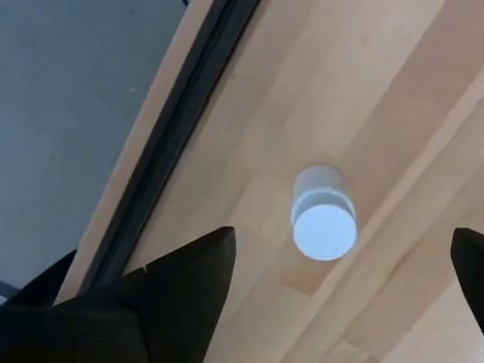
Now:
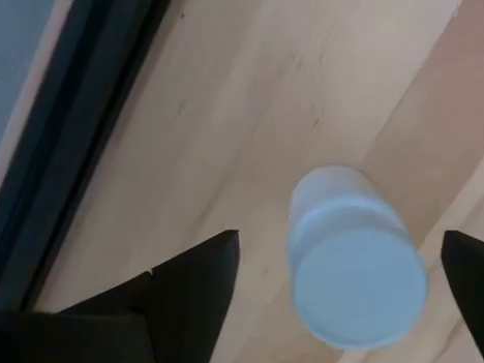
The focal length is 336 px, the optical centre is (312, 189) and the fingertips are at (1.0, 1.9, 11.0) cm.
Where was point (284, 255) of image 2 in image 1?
[289, 217]
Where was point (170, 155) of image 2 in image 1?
[221, 158]
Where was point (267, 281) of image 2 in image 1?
[278, 234]
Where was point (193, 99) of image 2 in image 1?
[237, 124]
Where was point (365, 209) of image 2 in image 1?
[331, 194]
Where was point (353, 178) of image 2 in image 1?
[330, 173]
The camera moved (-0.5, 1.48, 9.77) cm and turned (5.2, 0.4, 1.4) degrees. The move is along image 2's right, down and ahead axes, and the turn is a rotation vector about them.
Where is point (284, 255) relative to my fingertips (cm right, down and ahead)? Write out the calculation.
Same point in image 1: (289, 217)
Lens distortion: small
Without the rotation = (289, 217) rotated by (-5.2, -0.4, -1.4) degrees = (287, 249)
Parallax in y = 249 - 255 = -6 px, too small to triangulate
Estimated depth: about 15.8 cm
Right of the camera = (x - centre x) * depth / focal length = (284 - 312) * 15.8 / 336 = -1.3 cm
Down from the camera = (y - centre y) * depth / focal length = (255 - 189) * 15.8 / 336 = 3.1 cm
Offset = (right, down, depth) - fingertips = (-1.3, 3.1, 15.8) - (1.0, 1.9, 11.0) = (-2.3, 1.2, 4.8) cm
If I closed now, would that point be between the fingertips? no
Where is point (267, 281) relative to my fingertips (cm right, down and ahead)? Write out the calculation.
Same point in image 1: (278, 234)
Lens distortion: small
Without the rotation = (278, 234) rotated by (-5.2, -0.4, -1.4) degrees = (277, 266)
Parallax in y = 266 - 281 = -15 px
Pixels from centre = 266 - 189 = 77 px
Depth = (focal length * move down - pixels from centre * move ahead) / parallax = (336 * 1.48 - 77 * 9.77) / (-15) = (497.28 - 752.29) / (-15) = -255.01 / (-15) = 17.0 cm
Right of the camera = (x - centre x) * depth / focal length = (267 - 312) * 17.0 / 336 = -2.3 cm
Down from the camera = (y - centre y) * depth / focal length = (281 - 189) * 17.0 / 336 = 4.7 cm
Offset = (right, down, depth) - fingertips = (-2.3, 4.7, 17.0) - (1.0, 1.9, 11.0) = (-3.3, 2.8, 6.0) cm
If I closed now, would that point be between the fingertips? no
